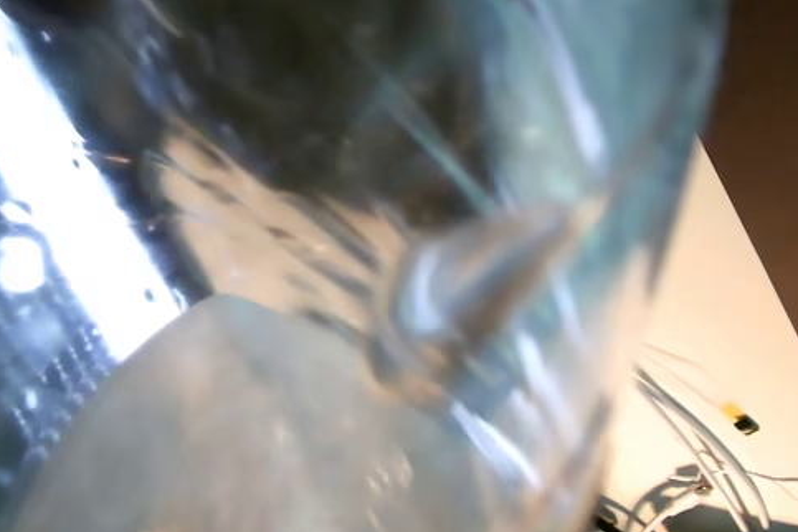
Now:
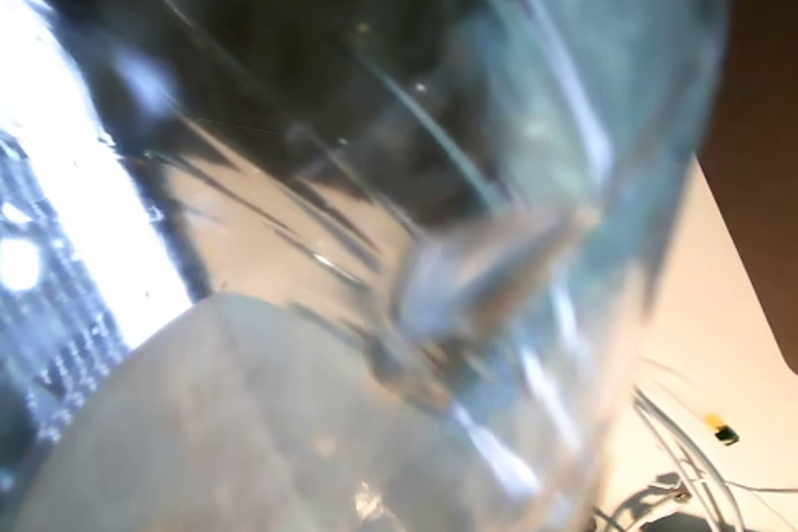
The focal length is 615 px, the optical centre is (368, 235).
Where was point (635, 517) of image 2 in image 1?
[656, 511]
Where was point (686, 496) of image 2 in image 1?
[707, 488]
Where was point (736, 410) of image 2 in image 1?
[753, 399]
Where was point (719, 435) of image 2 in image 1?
[738, 424]
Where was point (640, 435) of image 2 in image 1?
[656, 427]
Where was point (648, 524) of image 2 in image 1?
[670, 518]
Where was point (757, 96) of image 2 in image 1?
[760, 73]
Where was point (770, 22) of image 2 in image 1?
out of view
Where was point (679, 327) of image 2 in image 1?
[691, 317]
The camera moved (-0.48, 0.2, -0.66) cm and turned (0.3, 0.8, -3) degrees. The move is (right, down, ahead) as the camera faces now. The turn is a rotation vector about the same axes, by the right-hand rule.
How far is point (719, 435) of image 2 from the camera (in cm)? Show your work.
Match in image 1: (738, 424)
Lens distortion: small
Without the rotation = (738, 424) rotated by (-0.3, -0.8, 3) degrees = (717, 445)
Shift in y = 445 - 435 = 10 px
Pixels from centre = 445 - 235 = 210 px
Depth = (focal length · move down - pixels from centre · move ahead) / shift = (615 · 0.2 - 210 · (-0.66)) / 10 = (123 - (-138.6)) / 10 = 261.6 / 10 = 26.2 cm
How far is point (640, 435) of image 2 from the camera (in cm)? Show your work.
Match in image 1: (656, 427)
Lens distortion: small
Without the rotation = (656, 427) rotated by (-0.3, -0.8, 3) degrees = (636, 444)
Shift in y = 444 - 435 = 9 px, too small to triangulate
Estimated depth ≈ 29.8 cm
